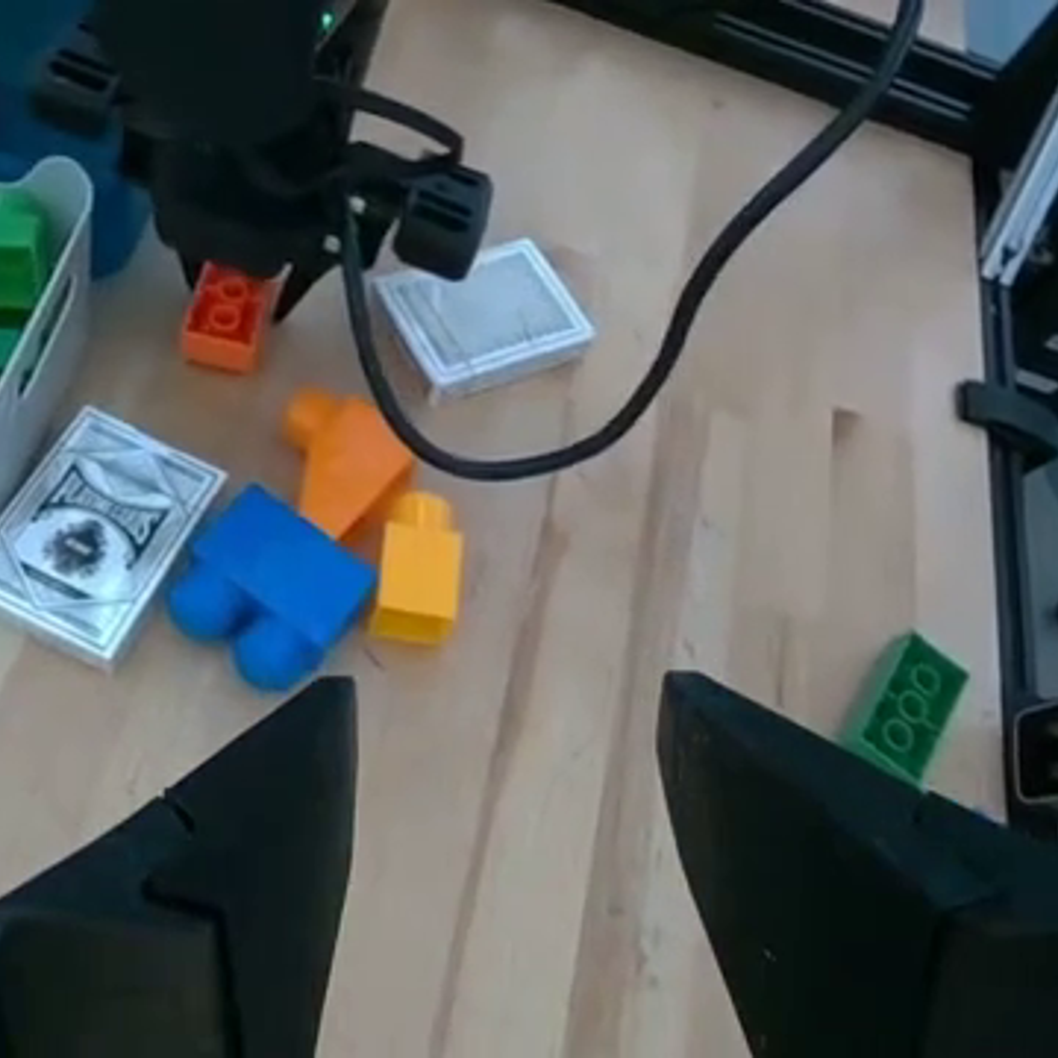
The true length of the yellow brick at column 418, row 568, not its pixel size, is 6 cm.
The width across the yellow brick at column 418, row 568 works out to 3 cm.
The segment joining the yellow brick at column 418, row 568 and the larger blue brick at column 265, row 577 has a length of 6 cm.
